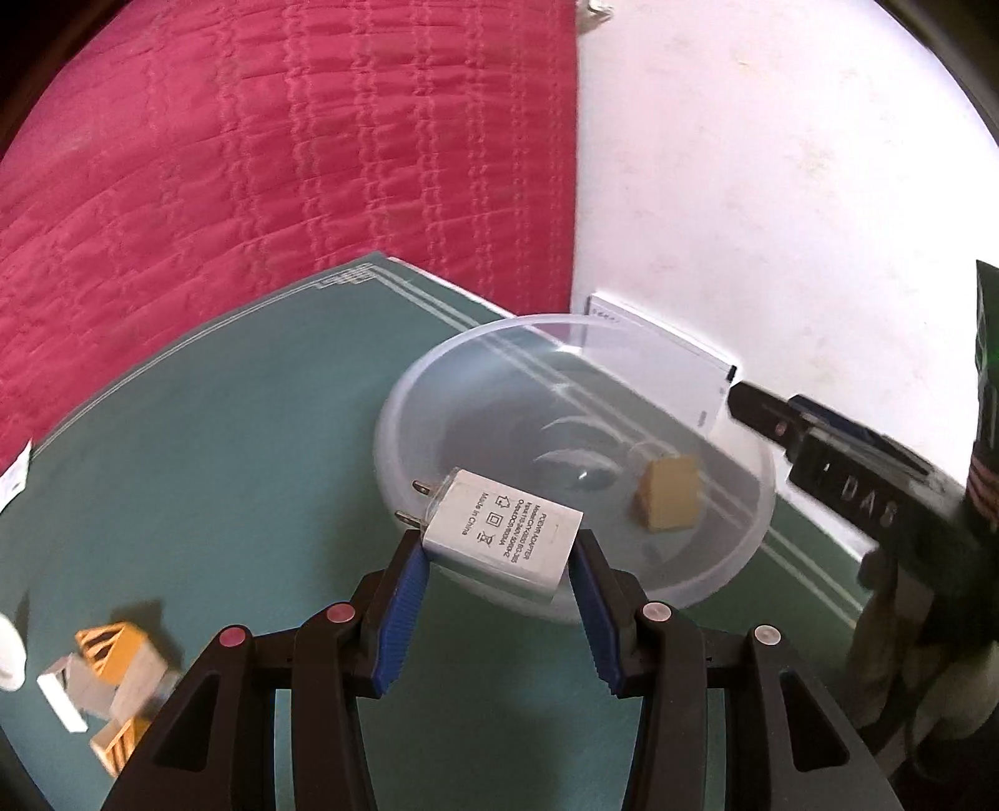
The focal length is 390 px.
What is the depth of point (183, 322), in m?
0.387
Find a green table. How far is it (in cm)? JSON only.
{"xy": [219, 437], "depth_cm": 24.1}
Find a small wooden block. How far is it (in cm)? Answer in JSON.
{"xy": [669, 493], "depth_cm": 18.4}
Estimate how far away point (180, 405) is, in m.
0.270
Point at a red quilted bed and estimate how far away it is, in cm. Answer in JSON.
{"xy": [281, 156], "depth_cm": 35.9}
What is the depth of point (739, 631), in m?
0.146
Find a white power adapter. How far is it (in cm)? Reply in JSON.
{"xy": [500, 531], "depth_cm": 10.7}
